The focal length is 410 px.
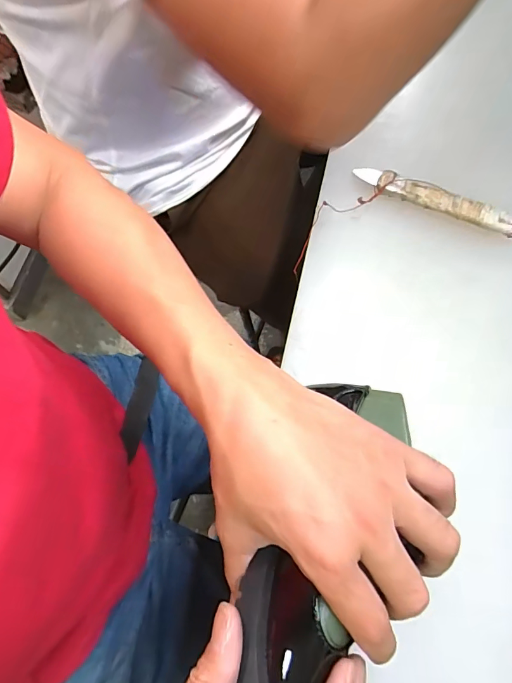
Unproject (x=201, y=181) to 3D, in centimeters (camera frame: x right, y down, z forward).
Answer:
(-7.6, -22.1, 57.2)

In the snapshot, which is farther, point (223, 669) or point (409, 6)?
point (409, 6)

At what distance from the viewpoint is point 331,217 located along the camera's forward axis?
41.6cm

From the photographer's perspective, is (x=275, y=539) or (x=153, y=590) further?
(x=153, y=590)

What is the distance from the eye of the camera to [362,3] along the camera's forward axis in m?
0.26

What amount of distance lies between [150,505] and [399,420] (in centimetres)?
30.1

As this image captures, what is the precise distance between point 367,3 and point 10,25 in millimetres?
391

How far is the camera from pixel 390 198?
1.373ft

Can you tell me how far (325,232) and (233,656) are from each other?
0.36m

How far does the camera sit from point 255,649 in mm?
211

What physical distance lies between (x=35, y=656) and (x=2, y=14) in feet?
1.87

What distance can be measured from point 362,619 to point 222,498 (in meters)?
0.09

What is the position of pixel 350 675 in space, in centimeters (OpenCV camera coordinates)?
(4.7, 16.7, 20.3)

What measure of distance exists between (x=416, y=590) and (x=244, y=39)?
358mm

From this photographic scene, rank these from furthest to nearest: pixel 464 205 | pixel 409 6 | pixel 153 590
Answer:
pixel 153 590
pixel 464 205
pixel 409 6

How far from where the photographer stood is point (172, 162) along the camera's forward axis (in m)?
0.56

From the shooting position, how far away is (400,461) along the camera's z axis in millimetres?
224

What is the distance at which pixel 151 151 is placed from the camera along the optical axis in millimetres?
546

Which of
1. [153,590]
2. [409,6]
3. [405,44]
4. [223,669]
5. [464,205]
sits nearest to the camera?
[223,669]

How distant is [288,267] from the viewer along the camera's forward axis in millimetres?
603

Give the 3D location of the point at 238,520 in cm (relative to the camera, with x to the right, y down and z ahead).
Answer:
(-0.9, 9.8, 22.3)

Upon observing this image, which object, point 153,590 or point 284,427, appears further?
point 153,590

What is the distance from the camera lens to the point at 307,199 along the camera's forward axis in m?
0.63
